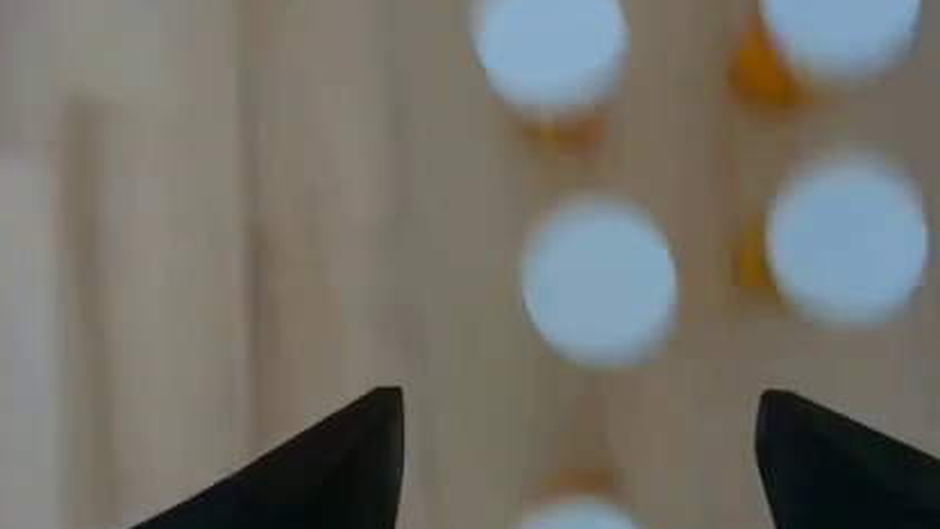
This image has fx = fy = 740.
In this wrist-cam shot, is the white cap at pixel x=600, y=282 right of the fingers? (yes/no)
yes
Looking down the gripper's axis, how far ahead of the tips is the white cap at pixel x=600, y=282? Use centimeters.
about 10.7 cm
